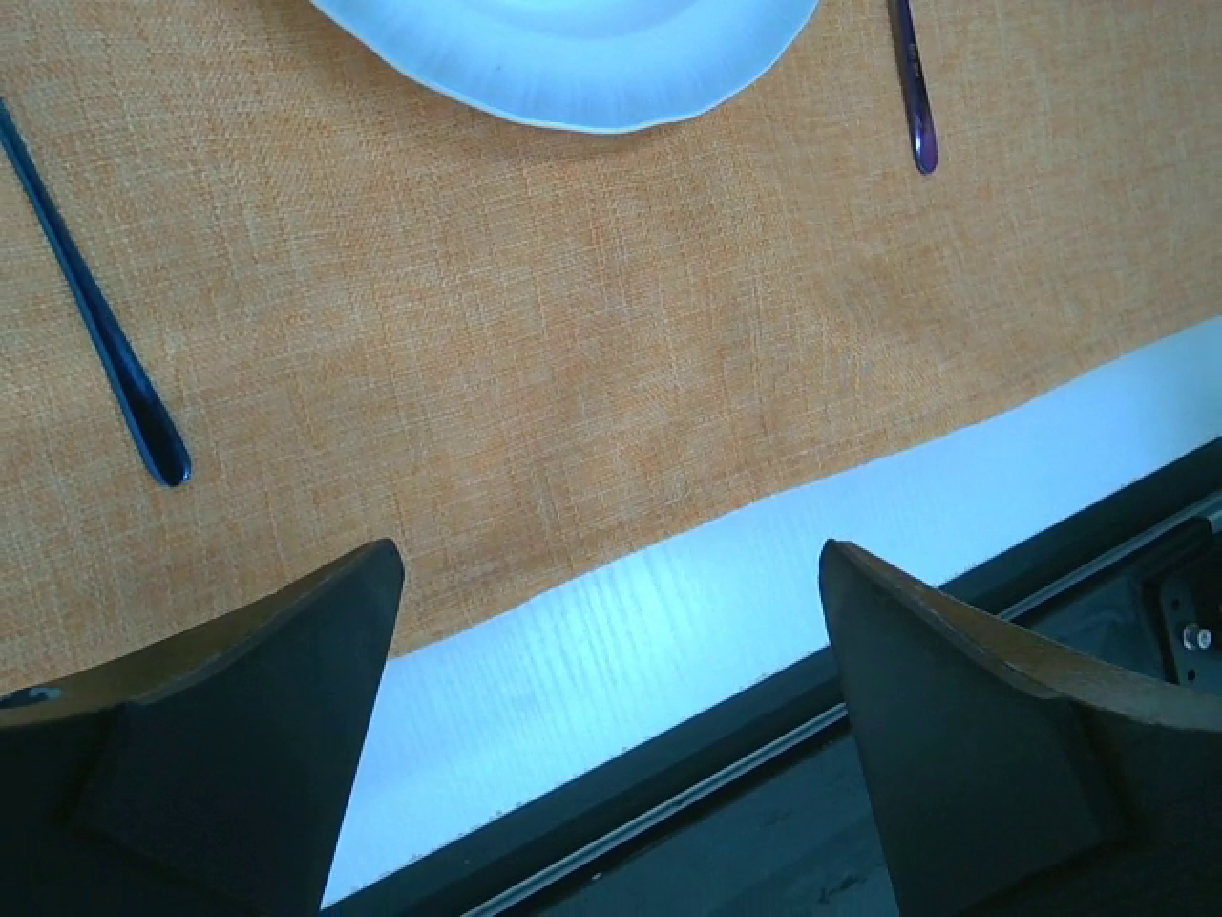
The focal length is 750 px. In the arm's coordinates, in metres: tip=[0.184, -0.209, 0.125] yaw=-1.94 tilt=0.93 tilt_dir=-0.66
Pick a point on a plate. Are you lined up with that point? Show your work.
Plate: pixel (566, 65)
Spot straight below the gripper: (495, 519)
Gap right in the picture ≈ 0.016 m
Gap up in the picture ≈ 0.139 m
Picture right, in the arm's axes = (cos(yaw), sin(yaw)) = (cos(-1.94), sin(-1.94)) = (-0.361, -0.933)
Picture up, in the arm's axes = (-sin(yaw), cos(yaw)) = (0.933, -0.361)
Move = gap right · picture right + gap up · picture up = 0.016 · (-0.361, -0.933) + 0.139 · (0.933, -0.361) = (0.124, -0.065) m
Goal = tip + move = (0.184, -0.209) + (0.124, -0.065) = (0.308, -0.274) m
Length of the move = √(0.124² + (-0.065)²) = 0.140 m
Lined up (within 0.02 m)? 0.140 ≥ 0.02, so no
